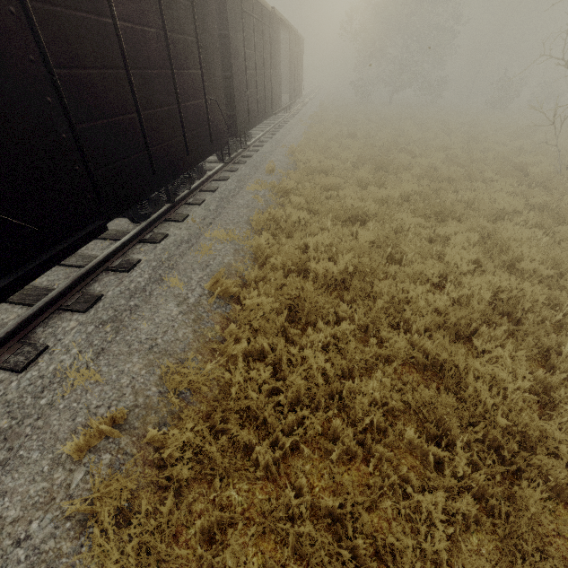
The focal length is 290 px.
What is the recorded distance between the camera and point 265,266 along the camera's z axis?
5.87m

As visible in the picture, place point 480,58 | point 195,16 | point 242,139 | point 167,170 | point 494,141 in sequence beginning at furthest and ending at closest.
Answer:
point 480,58
point 494,141
point 242,139
point 195,16
point 167,170

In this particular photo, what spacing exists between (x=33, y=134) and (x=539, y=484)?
609 cm

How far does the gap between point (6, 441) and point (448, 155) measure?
54.1 ft

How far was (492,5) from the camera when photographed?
31855mm

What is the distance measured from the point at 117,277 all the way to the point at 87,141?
217cm

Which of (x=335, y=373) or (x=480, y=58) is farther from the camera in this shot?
(x=480, y=58)

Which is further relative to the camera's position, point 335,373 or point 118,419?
point 335,373

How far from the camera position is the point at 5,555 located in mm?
2170

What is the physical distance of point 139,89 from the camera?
4.25 meters

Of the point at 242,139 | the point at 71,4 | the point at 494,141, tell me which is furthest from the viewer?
the point at 494,141

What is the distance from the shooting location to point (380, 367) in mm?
3906

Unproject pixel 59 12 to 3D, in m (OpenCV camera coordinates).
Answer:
(-2.31, -2.80, 2.96)

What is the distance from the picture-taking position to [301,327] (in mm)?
4657

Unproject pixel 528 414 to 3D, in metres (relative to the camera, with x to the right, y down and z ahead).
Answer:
(2.62, 1.40, 3.09)

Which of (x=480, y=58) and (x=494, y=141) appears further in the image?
(x=480, y=58)

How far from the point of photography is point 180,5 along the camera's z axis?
5.10 m

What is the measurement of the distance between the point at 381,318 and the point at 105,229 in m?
4.12

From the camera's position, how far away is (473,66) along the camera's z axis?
2970 cm

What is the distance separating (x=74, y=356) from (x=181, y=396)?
1.43 metres

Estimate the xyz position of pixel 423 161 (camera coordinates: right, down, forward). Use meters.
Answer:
(5.58, -4.91, 11.44)

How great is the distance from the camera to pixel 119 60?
3.82 metres
